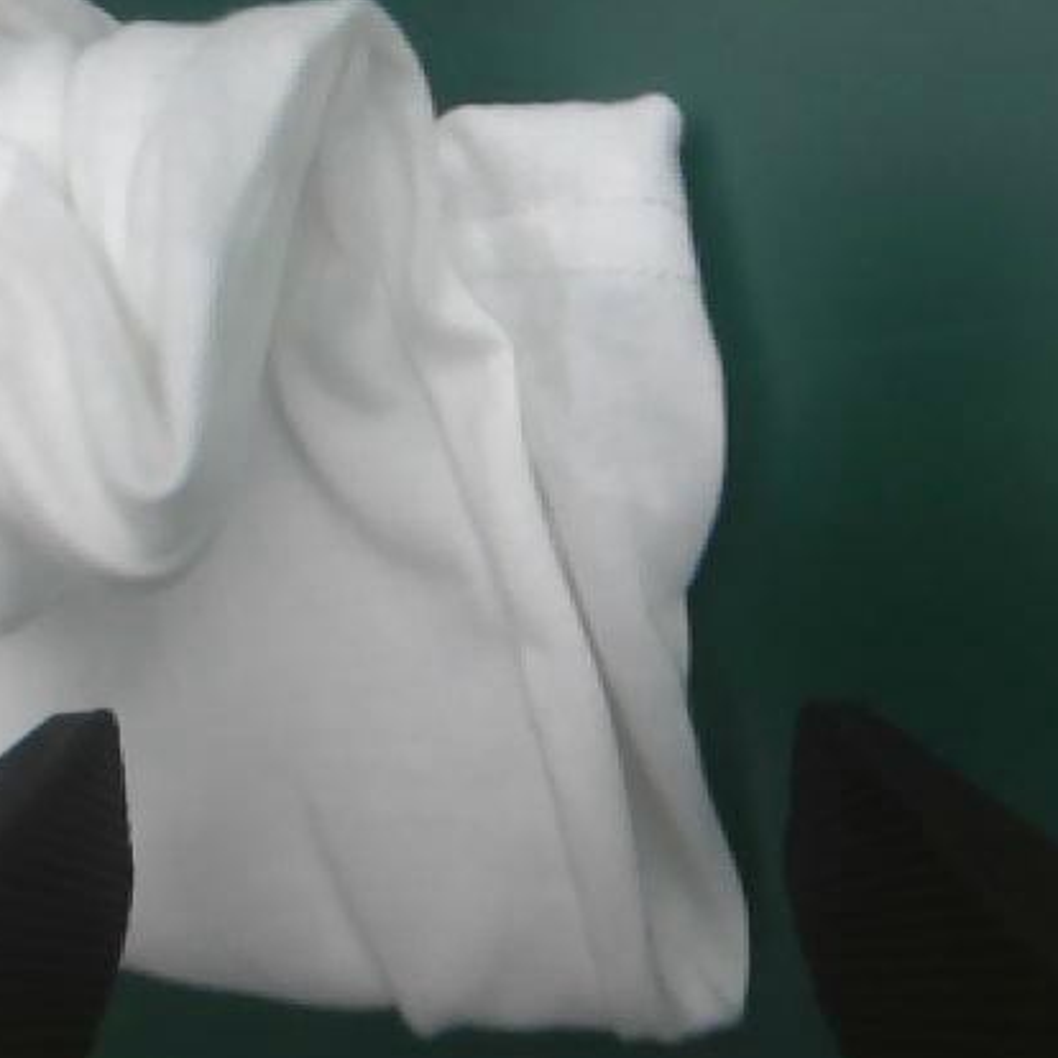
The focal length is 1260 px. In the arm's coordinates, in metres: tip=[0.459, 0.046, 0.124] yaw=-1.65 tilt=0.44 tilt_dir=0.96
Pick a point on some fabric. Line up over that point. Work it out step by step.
Fabric: at (190, 384)
Going straight down, the gripper lands at: (515, 723)
Offset right in the picture ~ -0.020 m
Offset up in the picture ~ 0.040 m
Picture right, in the arm's axes = (cos(yaw), sin(yaw)) = (cos(-1.65), sin(-1.65)) = (-0.079, -0.997)
Picture up, in the arm's axes = (-sin(yaw), cos(yaw)) = (0.997, -0.079)
Move = offset right * picture right + offset up * picture up = -0.020 * (-0.079, -0.997) + 0.040 * (0.997, -0.079) = (0.041, 0.017) m
Target = tip + move = (0.459, 0.046) + (0.041, 0.017) = (0.500, 0.063) m
Distance to move = sqrt(0.041**2 + 0.017**2) = 0.044 m
Lined up to begin with (within 0.02 m)? 0.044 >= 0.02, so no
